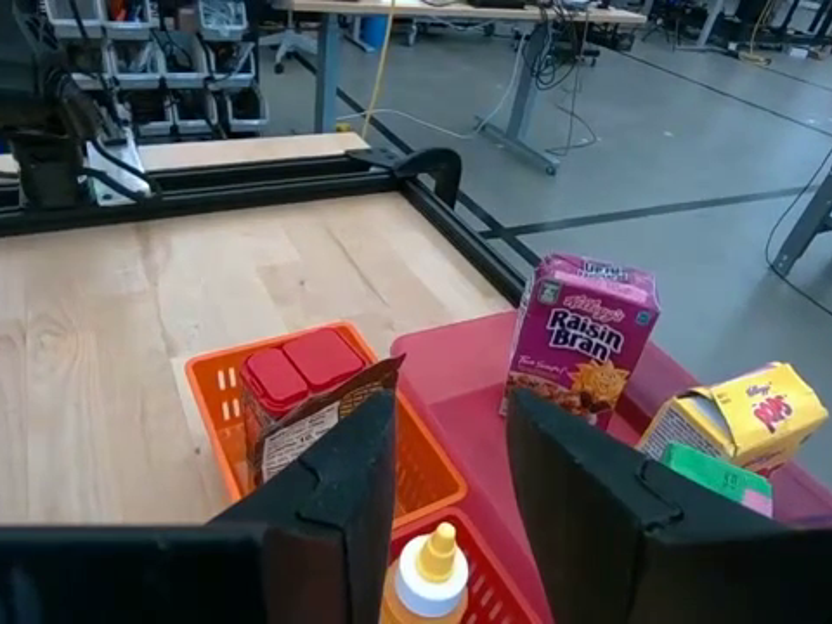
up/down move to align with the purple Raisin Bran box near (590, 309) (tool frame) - down 60mm
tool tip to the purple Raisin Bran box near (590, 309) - 252mm
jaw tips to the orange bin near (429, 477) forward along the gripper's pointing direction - 165mm
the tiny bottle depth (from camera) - 208mm
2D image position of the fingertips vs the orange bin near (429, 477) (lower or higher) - higher
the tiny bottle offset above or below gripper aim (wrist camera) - down 108mm
